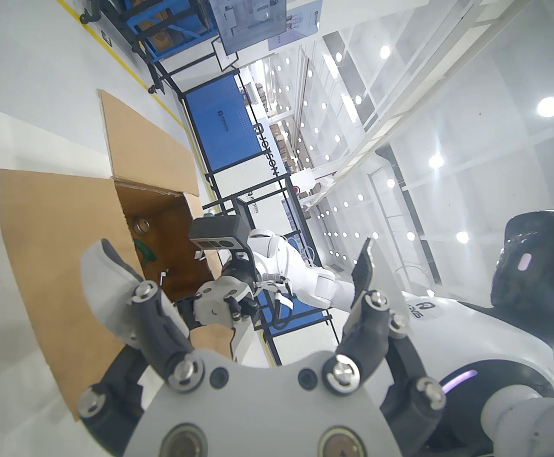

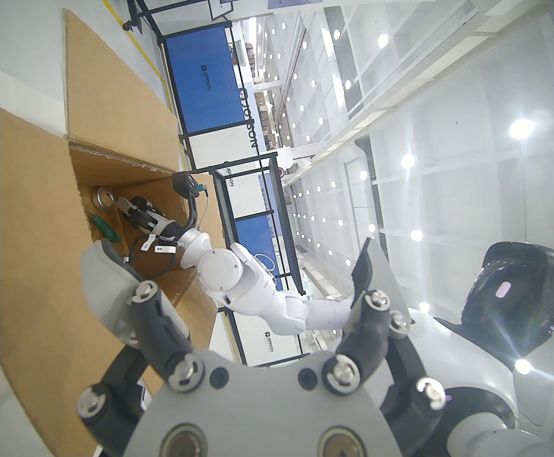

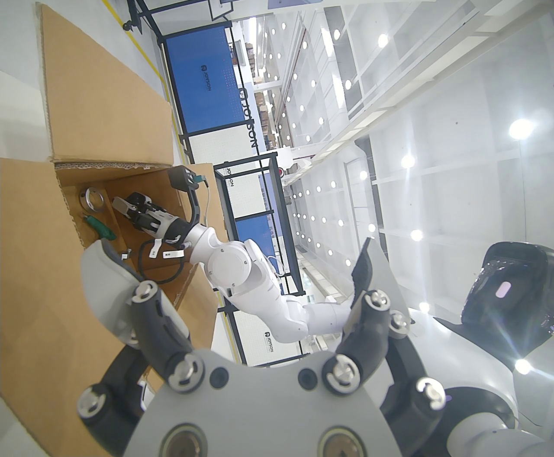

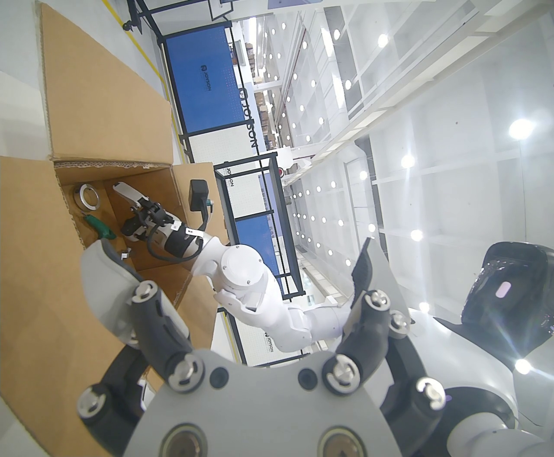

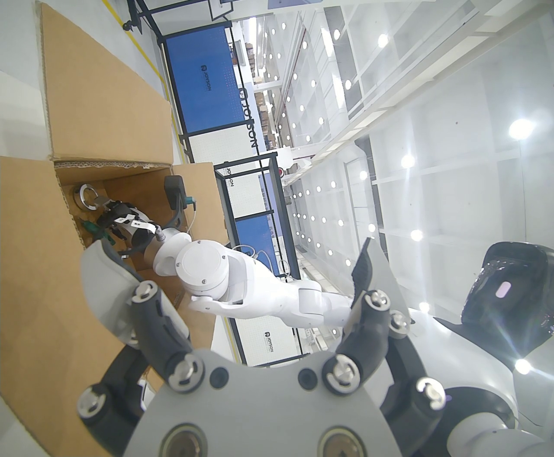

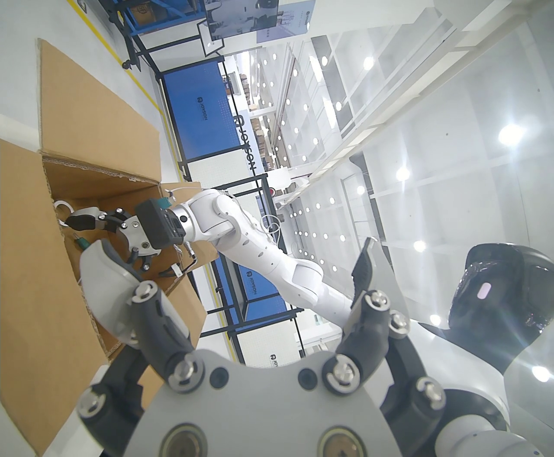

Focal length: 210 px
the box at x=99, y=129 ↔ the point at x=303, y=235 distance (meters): 6.77
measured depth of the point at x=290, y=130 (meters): 6.04
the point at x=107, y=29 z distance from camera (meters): 1.95
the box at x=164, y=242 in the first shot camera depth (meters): 0.57
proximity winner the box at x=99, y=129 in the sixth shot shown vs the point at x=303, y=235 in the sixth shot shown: box at x=99, y=129 in the sixth shot shown
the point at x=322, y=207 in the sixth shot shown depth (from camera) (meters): 6.43
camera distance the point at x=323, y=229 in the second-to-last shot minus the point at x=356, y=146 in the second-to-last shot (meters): 1.62
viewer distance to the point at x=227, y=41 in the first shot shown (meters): 2.16
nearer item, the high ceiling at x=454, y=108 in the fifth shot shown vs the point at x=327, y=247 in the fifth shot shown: high ceiling at x=454, y=108 in the fifth shot shown
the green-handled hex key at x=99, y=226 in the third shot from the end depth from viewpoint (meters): 0.39
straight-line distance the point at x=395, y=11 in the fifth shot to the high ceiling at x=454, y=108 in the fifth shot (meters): 1.88
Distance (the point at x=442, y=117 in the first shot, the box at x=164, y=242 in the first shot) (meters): 5.02
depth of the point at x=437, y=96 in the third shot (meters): 3.40
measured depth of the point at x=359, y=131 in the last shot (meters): 4.12
